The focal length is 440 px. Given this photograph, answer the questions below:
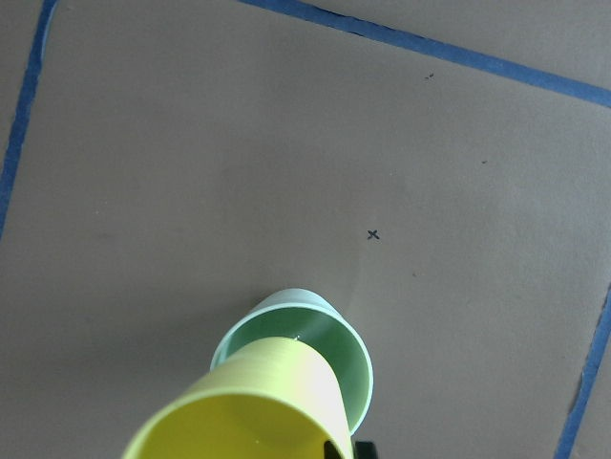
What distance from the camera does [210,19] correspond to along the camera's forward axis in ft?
0.90

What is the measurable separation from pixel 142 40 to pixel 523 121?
24.6cm

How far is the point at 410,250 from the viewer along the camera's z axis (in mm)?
286

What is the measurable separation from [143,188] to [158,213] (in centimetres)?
1.8

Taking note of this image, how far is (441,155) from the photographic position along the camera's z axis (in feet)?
0.93

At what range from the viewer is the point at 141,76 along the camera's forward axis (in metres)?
0.28

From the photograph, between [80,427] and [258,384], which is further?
[80,427]

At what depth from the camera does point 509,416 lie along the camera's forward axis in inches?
11.56

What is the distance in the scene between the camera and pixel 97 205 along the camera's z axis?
0.926 ft

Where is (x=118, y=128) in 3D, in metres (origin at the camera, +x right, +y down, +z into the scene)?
(-0.119, -0.063, 0.279)

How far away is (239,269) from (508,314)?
0.18 metres

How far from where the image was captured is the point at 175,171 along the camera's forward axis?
281 millimetres

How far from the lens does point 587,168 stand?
0.28m

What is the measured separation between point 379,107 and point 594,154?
0.466 ft

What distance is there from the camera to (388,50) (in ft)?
0.91

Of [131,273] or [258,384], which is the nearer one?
[258,384]

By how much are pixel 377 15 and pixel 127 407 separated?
0.30 m

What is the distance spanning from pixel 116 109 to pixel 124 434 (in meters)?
0.21

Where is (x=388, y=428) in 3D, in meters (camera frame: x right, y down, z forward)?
(0.054, 0.133, 0.293)

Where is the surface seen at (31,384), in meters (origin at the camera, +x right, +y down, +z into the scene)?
(-0.180, 0.103, 0.289)

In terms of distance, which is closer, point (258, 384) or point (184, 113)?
point (258, 384)
